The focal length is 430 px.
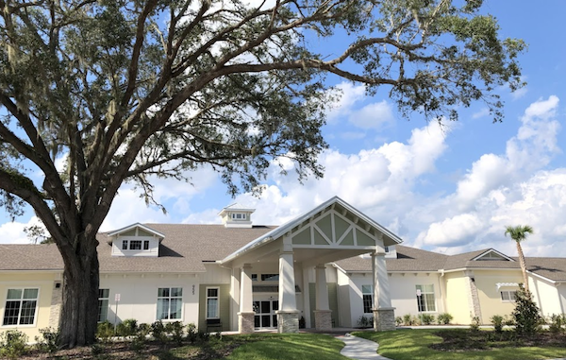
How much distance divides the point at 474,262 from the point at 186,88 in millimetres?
21670

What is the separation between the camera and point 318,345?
536 inches

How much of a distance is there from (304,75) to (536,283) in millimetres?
21974

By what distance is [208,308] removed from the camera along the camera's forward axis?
23.7 m

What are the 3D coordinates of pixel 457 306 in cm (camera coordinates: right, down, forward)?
(1077, 778, 2634)

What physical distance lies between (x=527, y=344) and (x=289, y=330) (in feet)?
26.0

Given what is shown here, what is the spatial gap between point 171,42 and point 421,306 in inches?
889

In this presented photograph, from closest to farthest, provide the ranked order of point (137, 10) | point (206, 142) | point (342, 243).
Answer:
point (137, 10), point (206, 142), point (342, 243)

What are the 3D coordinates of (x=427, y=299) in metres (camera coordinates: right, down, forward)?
(9.20, 7.55, 27.19)

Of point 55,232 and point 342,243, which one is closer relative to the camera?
point 55,232

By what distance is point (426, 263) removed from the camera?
28.2 meters

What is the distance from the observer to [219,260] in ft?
79.7

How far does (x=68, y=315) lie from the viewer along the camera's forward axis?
37.9ft

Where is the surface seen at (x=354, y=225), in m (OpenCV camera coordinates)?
(3.15, 2.00, 18.92)

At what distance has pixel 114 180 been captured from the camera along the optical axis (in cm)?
1202

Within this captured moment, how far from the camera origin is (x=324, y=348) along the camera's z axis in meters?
13.0

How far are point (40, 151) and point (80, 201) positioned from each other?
71.5 inches

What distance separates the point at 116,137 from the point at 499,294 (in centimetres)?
2405

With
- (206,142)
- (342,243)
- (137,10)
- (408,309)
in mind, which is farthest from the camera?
(408,309)

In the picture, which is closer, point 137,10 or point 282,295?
point 137,10

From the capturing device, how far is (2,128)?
10.7 metres

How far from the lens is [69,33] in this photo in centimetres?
1202
